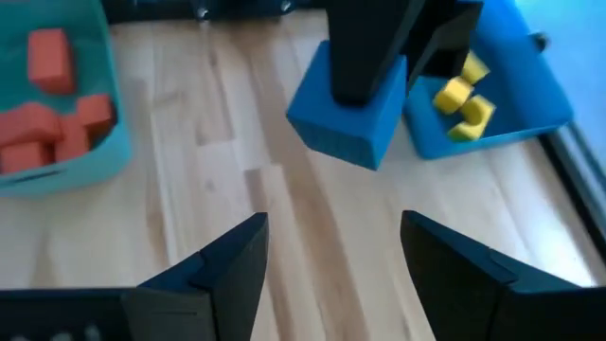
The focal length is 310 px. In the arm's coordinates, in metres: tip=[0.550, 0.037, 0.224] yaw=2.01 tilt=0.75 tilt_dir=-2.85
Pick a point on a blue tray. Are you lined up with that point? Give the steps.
Blue tray: at (516, 114)
Going straight down, the gripper lands at: (290, 268)
Error right in the image ≈ 0.316 m
Error up in the image ≈ 0.212 m
Image right, in the arm's axes = (cos(yaw), sin(yaw)) = (cos(2.01), sin(2.01)) = (-0.425, 0.905)
Image up, in the arm's axes = (-sin(yaw), cos(yaw)) = (-0.905, -0.425)
Move = error right × image right + error up × image up = 0.316 × (-0.425, 0.905) + 0.212 × (-0.905, -0.425) = (-0.326, 0.196) m
Goal = tip + move = (0.550, 0.037) + (-0.326, 0.196) = (0.224, 0.233) m
Distance to move = √((-0.326)² + 0.196²) = 0.380 m
Lined up (within 0.02 m)? 0.380 ≥ 0.02, so no
